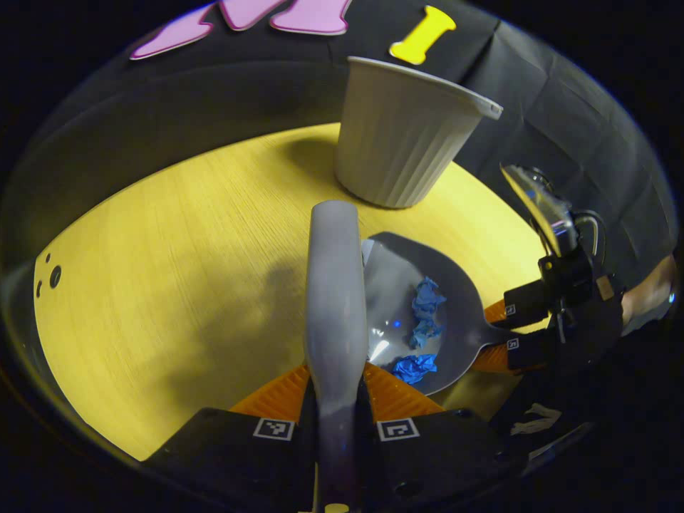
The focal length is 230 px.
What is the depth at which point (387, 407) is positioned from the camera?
0.083 m

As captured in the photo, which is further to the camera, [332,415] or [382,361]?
[382,361]

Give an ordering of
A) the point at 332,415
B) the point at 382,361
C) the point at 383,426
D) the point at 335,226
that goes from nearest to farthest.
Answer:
the point at 383,426 < the point at 332,415 < the point at 335,226 < the point at 382,361

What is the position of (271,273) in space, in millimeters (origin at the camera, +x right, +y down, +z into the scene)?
(-77, 21, 238)

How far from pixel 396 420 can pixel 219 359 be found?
0.611 feet

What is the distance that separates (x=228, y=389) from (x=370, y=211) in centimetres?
30.1

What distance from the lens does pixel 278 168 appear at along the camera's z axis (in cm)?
33.9

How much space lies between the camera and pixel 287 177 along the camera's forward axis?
0.329 metres

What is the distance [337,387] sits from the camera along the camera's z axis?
9.7cm

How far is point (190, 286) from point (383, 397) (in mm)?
228

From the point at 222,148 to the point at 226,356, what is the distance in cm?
41.3

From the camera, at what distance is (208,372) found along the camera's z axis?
169 millimetres

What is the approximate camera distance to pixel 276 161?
0.350 metres

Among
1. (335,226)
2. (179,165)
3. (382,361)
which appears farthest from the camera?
(179,165)

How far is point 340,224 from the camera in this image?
0.472 feet

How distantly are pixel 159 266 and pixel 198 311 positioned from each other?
0.089m

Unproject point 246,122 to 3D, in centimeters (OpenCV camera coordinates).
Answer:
(-18.2, -29.7, 34.1)

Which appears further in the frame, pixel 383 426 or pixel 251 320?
pixel 251 320

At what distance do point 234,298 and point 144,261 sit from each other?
14.9 cm

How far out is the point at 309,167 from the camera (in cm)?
34.6

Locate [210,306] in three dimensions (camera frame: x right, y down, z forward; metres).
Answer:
(-0.138, 0.059, 0.207)

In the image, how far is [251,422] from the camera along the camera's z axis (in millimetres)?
61

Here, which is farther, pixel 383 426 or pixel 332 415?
pixel 332 415
